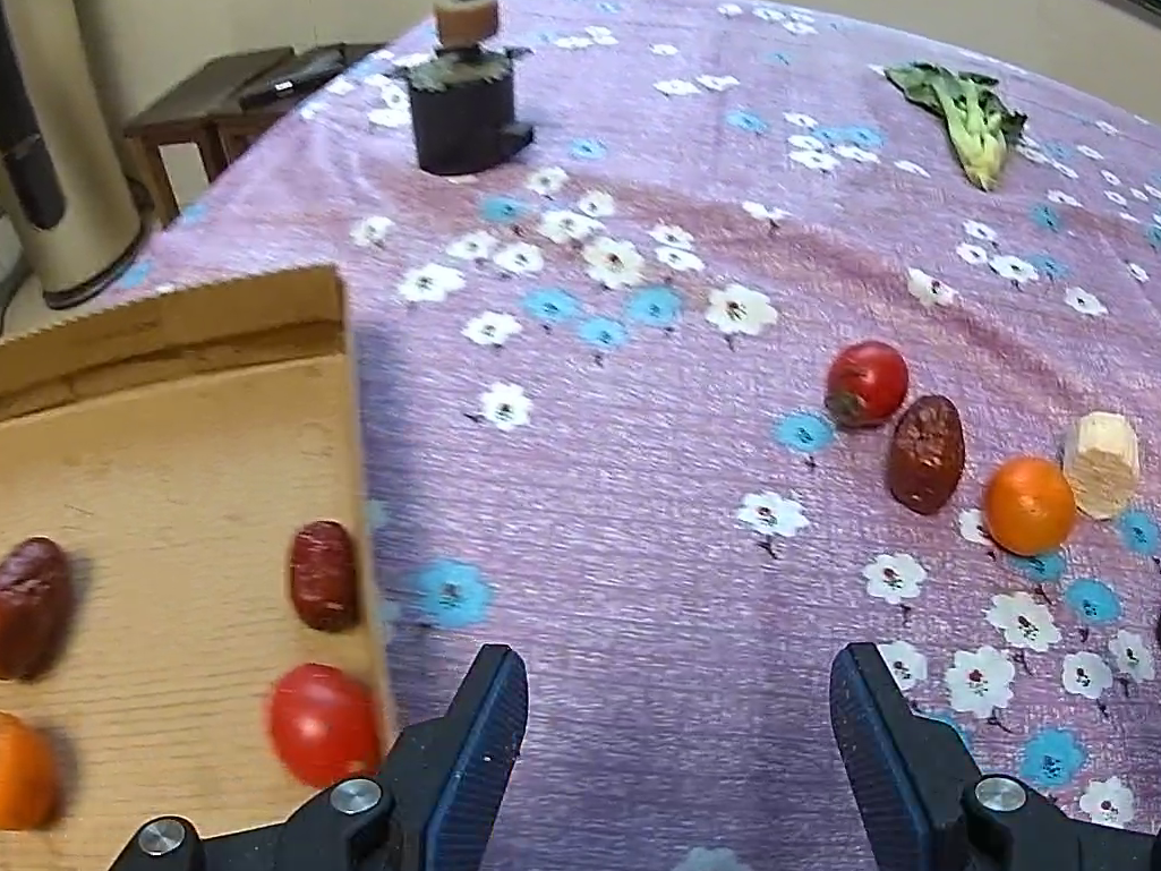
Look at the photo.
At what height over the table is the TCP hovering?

I'd estimate 57 mm.

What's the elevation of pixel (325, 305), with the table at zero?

It's 25 mm up.

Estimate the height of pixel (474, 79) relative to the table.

Its height is 51 mm.

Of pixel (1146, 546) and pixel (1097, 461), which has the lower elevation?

It's pixel (1146, 546).

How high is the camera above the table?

It's 183 mm up.

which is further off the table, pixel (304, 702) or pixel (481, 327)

It's pixel (304, 702).

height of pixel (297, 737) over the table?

Its height is 28 mm.

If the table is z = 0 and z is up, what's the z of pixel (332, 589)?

Its height is 17 mm.

